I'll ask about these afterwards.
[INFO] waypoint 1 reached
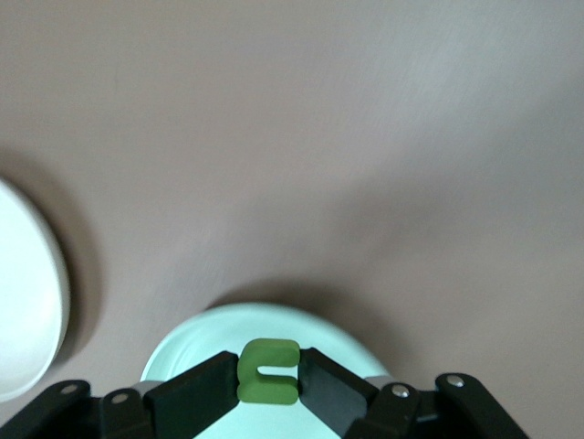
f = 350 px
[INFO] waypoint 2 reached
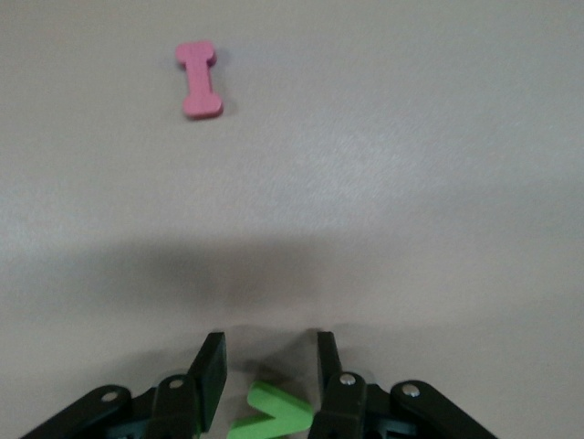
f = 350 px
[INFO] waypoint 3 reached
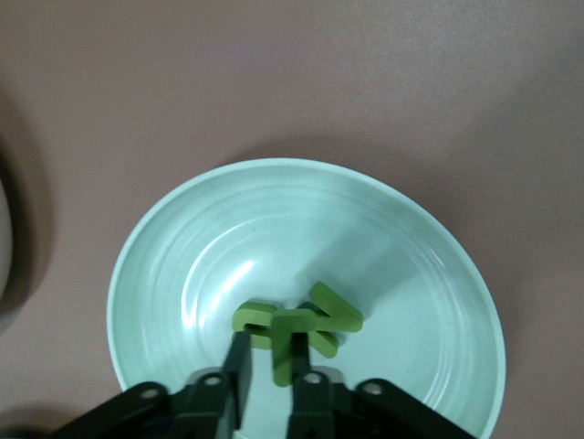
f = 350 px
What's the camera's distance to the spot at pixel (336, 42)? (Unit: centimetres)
17.1 centimetres
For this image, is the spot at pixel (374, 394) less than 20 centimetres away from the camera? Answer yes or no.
Yes
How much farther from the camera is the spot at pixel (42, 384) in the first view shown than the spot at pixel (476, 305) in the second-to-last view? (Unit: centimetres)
10.8 centimetres
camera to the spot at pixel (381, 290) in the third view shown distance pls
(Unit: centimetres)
18.6 centimetres
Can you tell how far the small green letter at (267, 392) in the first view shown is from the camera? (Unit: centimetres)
14.0 centimetres
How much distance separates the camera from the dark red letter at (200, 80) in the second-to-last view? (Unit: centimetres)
14.9 centimetres
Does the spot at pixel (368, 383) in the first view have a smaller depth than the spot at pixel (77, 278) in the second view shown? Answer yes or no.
Yes
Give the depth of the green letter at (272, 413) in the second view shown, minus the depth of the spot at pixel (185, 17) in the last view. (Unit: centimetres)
-3.0 centimetres
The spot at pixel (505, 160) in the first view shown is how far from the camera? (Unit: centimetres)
15.4 centimetres
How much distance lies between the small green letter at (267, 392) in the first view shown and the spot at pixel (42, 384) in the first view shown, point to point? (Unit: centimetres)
23.0 centimetres
